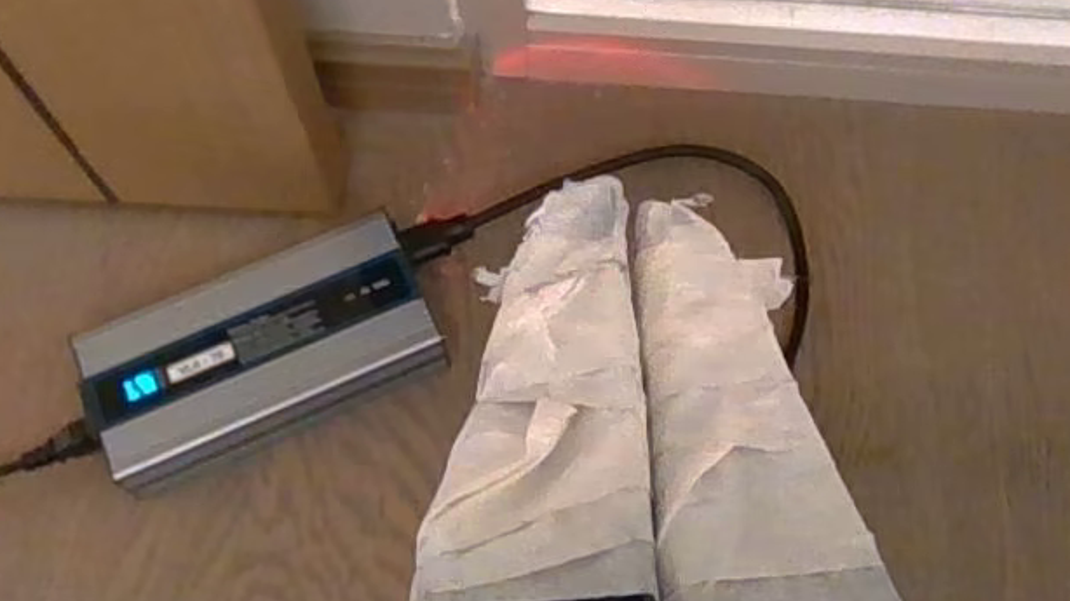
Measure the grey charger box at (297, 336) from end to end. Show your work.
Actual size ≈ 22.7 cm
Edge pixels: (89, 423), (417, 287)
Size in pixels = sqrt((417 - 89)^2 + (423 - 287)^2) = 355 px
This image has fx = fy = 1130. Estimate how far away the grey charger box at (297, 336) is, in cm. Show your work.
Distance from the camera = focal length * actual size / size in pixels = 1130 * 22.7 / 355 = 72.3 cm
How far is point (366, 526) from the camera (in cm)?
74.2
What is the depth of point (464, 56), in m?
0.84
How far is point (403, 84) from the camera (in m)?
0.86
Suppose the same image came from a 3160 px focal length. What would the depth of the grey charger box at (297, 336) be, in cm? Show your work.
Distance from the camera = focal length * actual size / size in pixels = 3160 * 22.7 / 355 = 202.1 cm
